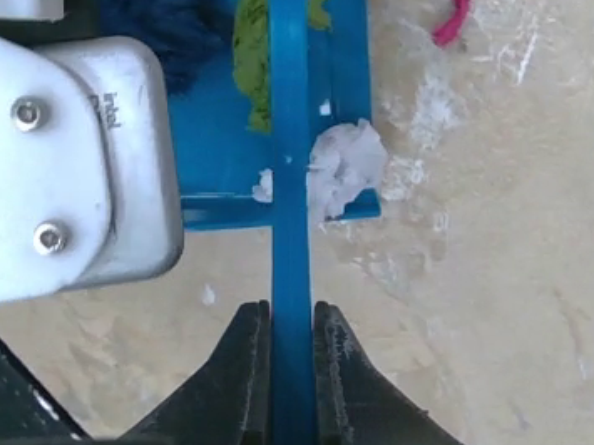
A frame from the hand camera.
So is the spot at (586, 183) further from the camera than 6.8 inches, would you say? yes
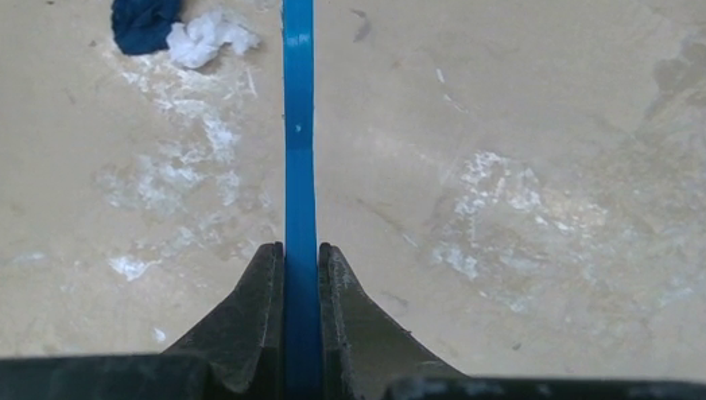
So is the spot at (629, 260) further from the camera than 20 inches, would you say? no
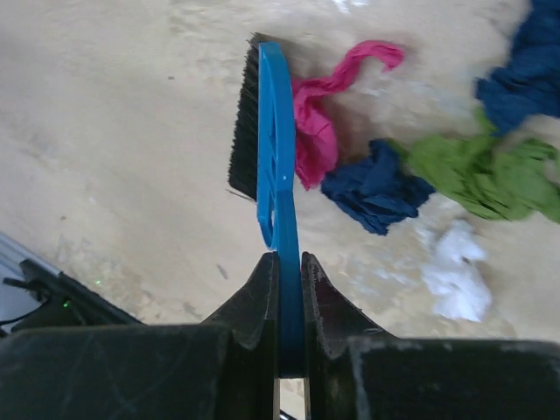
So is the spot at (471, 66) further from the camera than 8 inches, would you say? no
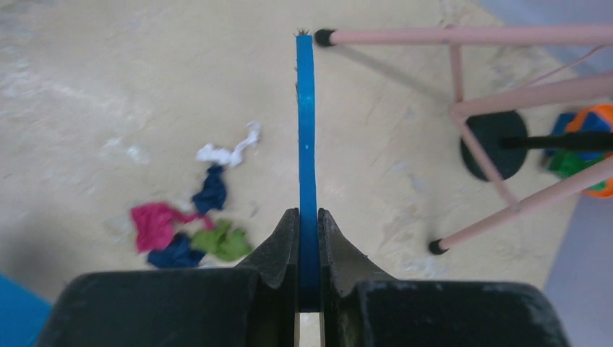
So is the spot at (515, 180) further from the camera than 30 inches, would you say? no
